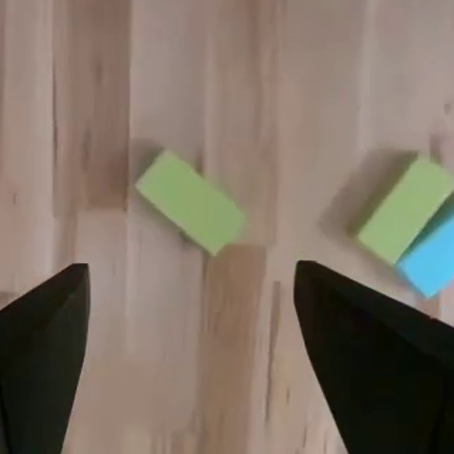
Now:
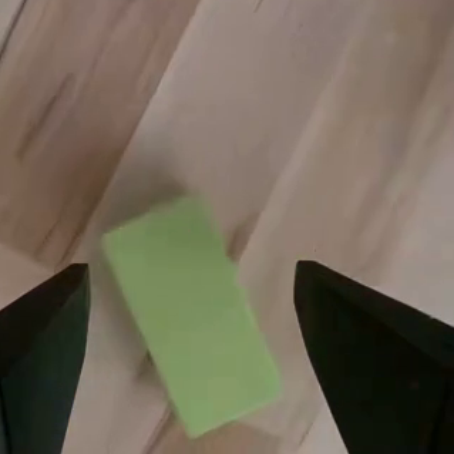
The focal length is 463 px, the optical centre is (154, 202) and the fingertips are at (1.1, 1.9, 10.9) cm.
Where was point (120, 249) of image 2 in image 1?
[146, 188]
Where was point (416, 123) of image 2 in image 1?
[261, 68]
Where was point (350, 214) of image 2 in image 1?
[248, 127]
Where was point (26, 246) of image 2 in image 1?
[106, 207]
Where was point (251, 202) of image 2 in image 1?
[197, 143]
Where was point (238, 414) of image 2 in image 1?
[229, 239]
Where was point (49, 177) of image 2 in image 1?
[101, 172]
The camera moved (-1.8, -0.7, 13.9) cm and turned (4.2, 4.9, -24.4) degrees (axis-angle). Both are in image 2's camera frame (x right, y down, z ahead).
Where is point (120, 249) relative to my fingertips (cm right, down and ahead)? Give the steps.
Match in image 1: (146, 188)
Lens distortion: small
With the camera's turn undone = (146, 188) rotated by (-4.2, -4.9, 24.4) degrees = (107, 211)
Disparity in y = 211 - 249 = -38 px
Pixels from centre = 211 - 202 = 9 px
Depth = (focal length * move down - pixels from centre * move ahead) / disparity = (463 * (-0.7) - 9 * 13.9) / (-38) = (-324.1 - 125.1) / (-38) = -449.2 / (-38) = 11.8 cm
Right of the camera = (x - centre x) * depth / focal length = (120 - 154) * 11.8 / 463 = -0.9 cm
Down from the camera = (y - centre y) * depth / focal length = (249 - 202) * 11.8 / 463 = 1.2 cm
From the fingertips = (right, down, depth) - fingertips = (-0.9, 1.2, 11.8) - (1.1, 1.9, 10.9) = (-2.0, -0.7, 0.9) cm
Is that point where the fingertips would close? maybe
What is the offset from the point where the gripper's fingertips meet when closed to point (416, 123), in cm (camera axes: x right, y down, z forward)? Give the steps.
Match in image 1: (261, 68)
Lens distortion: small
With the camera's turn undone = (261, 68) rotated by (-4.2, -4.9, 24.4) degrees = (257, 151)
Disparity in x = 257 - 416 = -159 px
Pixels from centre = 257 - 154 = 103 px
Depth = (focal length * move right - pixels from centre * move ahead) / disparity = (463 * (-1.8) - 103 * 13.9) / (-159) = (-833.4 - 1431.7) / (-159) = -2265.1 / (-159) = 14.2 cm
Right of the camera = (x - centre x) * depth / focal length = (416 - 154) * 14.2 / 463 = 8.0 cm
Down from the camera = (y - centre y) * depth / focal length = (123 - 202) * 14.2 / 463 = -2.4 cm
From the fingertips = (right, down, depth) - fingertips = (8.0, -2.4, 14.2) - (1.1, 1.9, 10.9) = (6.9, -4.3, 3.3) cm
Is that point where the fingertips would close? no
